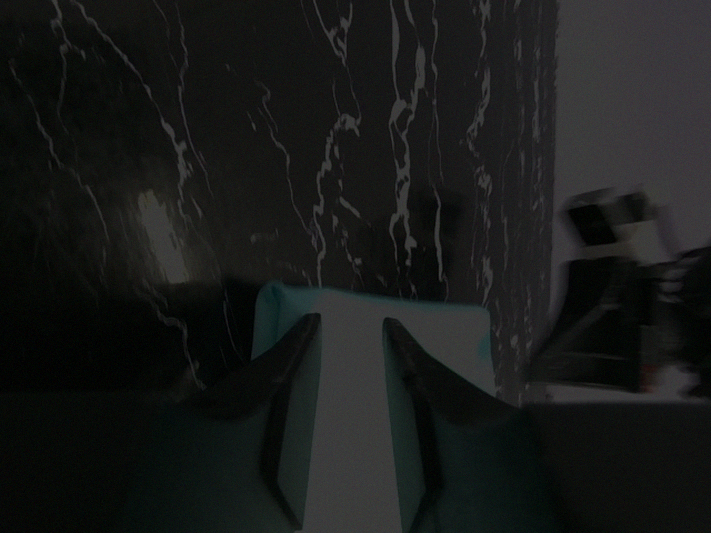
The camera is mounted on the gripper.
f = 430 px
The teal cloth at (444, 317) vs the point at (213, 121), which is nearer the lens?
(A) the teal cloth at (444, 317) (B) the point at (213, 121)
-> B
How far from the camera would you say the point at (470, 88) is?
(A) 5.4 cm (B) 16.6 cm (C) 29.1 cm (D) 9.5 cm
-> C
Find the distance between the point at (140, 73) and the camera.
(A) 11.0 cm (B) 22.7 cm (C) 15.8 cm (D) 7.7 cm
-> A
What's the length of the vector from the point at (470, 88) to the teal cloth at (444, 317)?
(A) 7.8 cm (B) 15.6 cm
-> B
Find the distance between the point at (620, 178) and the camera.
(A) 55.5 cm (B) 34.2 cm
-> A
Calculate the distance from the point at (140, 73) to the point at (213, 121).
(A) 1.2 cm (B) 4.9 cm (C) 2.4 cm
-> C
